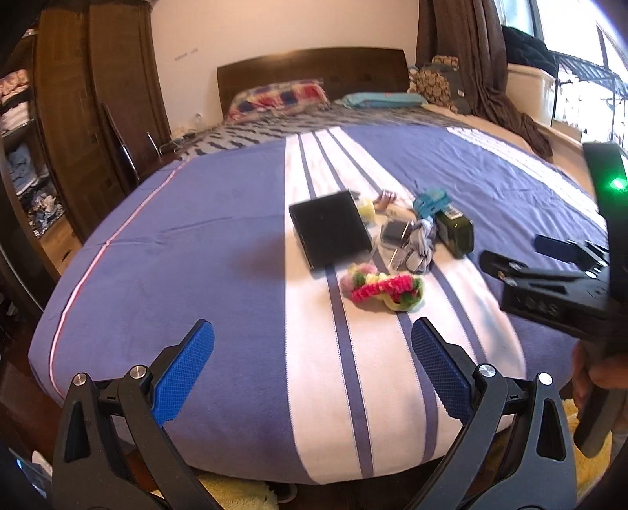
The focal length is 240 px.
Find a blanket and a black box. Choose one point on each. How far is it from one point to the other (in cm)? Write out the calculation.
Blanket: at (220, 243), depth ≈ 31.7 cm
Black box: at (329, 227), depth ≈ 24.7 cm
Offset in the image plane ≈ 14.6 cm
Depth offset = 31.7 − 24.7 = 7.0 cm
Total distance = √(offset in the image plane² + depth offset²) = √(14.6² + 7.0²) = 16.2 cm
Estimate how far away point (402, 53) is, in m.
1.330
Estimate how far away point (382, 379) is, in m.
0.155
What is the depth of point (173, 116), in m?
1.562
